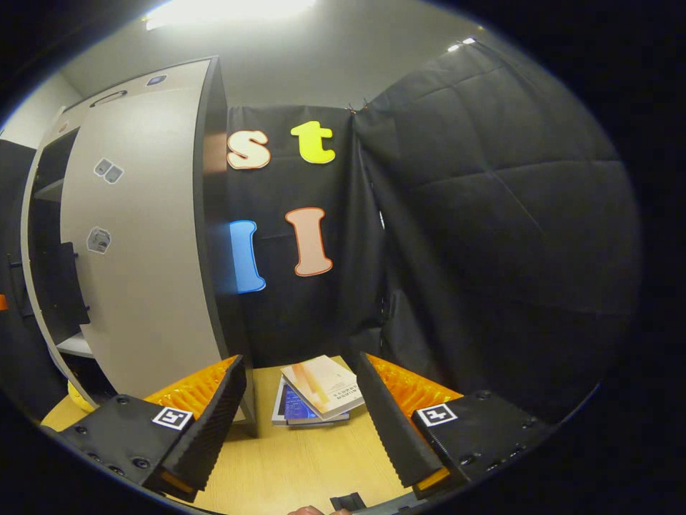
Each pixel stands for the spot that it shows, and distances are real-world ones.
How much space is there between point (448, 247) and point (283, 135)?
843mm

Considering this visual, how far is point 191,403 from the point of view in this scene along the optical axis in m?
0.07

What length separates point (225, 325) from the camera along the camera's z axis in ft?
1.17

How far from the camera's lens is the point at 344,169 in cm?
99.4

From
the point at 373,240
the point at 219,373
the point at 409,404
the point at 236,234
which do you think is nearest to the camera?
the point at 409,404

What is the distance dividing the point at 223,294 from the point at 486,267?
646mm

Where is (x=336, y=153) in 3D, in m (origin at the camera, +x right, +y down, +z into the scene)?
(-0.012, -0.550, 0.973)

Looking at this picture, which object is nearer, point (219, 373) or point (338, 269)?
point (219, 373)

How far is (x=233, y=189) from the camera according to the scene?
0.74 meters

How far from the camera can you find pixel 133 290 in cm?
23.4

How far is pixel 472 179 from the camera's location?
50.9 centimetres

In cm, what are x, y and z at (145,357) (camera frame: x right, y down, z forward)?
(-32.5, 19.7, 24.2)

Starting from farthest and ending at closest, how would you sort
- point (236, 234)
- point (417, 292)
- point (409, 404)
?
point (417, 292)
point (236, 234)
point (409, 404)

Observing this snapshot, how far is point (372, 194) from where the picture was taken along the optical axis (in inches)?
39.34

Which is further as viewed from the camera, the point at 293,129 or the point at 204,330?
the point at 293,129

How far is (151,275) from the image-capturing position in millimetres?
250

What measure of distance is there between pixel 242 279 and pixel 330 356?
60.2 centimetres

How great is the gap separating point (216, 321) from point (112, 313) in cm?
18.9

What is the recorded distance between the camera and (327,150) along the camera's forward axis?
95.3cm

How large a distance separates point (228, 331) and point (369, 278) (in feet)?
2.34

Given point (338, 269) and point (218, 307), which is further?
point (338, 269)

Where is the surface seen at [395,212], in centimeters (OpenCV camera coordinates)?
(21.5, -20.0, 88.8)

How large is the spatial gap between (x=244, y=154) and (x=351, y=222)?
56.3cm
